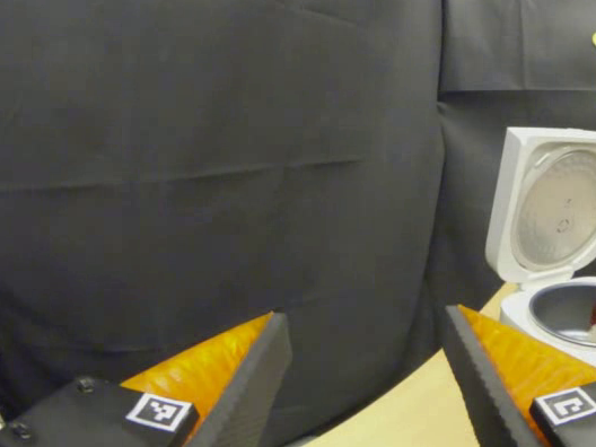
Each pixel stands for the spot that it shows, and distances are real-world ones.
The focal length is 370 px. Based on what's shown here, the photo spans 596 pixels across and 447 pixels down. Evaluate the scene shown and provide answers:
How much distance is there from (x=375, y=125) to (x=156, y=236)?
0.636 m

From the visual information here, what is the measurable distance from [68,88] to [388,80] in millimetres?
807

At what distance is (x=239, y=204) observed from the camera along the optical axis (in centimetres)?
72.3

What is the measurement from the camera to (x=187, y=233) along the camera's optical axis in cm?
66.1

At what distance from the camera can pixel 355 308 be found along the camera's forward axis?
1.026 m

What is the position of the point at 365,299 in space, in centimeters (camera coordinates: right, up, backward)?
(19.0, -26.2, -104.1)

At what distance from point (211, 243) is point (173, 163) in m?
0.194

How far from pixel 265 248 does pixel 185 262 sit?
189mm

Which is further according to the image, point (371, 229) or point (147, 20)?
point (371, 229)

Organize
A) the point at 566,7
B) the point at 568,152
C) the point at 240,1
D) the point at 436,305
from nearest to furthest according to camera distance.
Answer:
the point at 568,152 < the point at 240,1 < the point at 566,7 < the point at 436,305

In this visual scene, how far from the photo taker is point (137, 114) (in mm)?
532

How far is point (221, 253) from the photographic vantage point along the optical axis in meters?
0.720

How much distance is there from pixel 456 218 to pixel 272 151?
0.679 meters

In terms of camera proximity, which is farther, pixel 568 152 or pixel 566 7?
pixel 566 7

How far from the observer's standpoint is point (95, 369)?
602mm

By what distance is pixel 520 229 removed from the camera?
0.460 m

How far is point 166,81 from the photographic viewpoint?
0.543 m

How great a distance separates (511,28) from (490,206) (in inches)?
26.06

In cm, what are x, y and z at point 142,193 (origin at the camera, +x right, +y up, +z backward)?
(-27.0, 4.7, -58.5)

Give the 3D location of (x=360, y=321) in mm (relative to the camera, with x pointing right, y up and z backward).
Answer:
(178, -343, -1054)

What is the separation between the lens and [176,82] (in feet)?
1.825

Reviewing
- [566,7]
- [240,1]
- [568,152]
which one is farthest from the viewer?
[566,7]

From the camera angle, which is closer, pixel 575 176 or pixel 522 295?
pixel 575 176
